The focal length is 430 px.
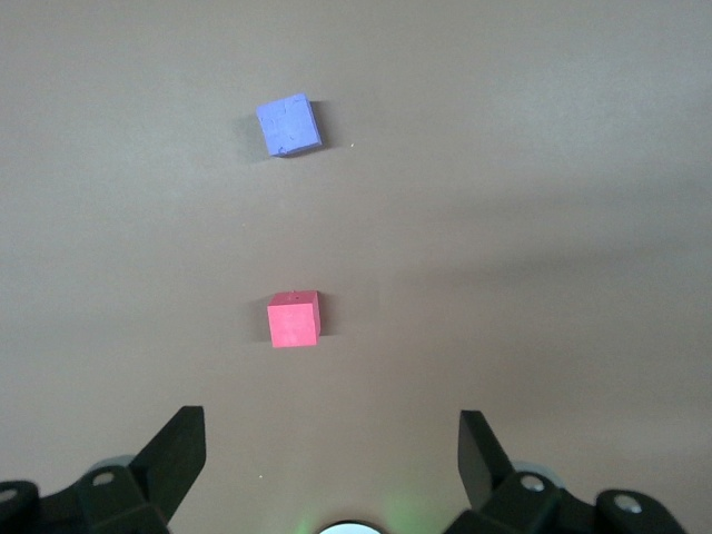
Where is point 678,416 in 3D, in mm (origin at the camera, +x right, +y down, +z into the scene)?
(497, 226, 667)

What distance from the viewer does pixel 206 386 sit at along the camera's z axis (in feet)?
2.137

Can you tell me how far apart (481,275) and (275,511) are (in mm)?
505

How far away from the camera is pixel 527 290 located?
2.031 feet

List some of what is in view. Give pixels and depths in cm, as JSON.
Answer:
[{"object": "red-pink cube", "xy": [295, 320], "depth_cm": 56.7}, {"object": "purple cube", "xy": [290, 125], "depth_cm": 51.2}]

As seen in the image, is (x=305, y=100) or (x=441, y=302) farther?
(x=441, y=302)

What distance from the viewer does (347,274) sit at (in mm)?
612

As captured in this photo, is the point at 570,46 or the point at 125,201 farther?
the point at 125,201

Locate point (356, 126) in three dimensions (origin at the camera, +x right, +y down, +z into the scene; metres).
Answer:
(-0.004, -0.192, 0.567)

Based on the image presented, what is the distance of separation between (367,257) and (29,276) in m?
0.484

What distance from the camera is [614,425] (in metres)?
0.670

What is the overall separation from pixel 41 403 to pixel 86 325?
15.3 cm

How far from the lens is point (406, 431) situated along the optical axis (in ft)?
2.198

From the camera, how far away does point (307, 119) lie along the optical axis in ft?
1.674

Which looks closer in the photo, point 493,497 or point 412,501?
point 493,497

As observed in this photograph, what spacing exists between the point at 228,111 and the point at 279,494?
0.588 meters

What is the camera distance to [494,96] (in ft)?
1.833

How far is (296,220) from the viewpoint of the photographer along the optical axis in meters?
0.595
